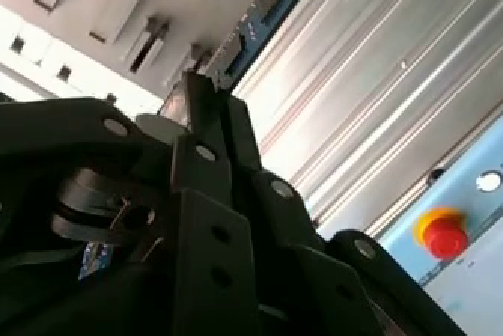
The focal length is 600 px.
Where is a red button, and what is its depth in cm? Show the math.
Position in the image: (446, 240)
Edges: (426, 247), (463, 229)
Size in pixels = √((463 - 426)² + (247 - 229)²) = 41 px
Real size ≈ 2.8 cm
Distance = focal length · real size / size in pixels = 600 · 2.8 / 41 = 41.0 cm
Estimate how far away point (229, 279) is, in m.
0.088
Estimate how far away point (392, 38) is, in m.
0.411
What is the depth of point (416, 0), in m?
0.396
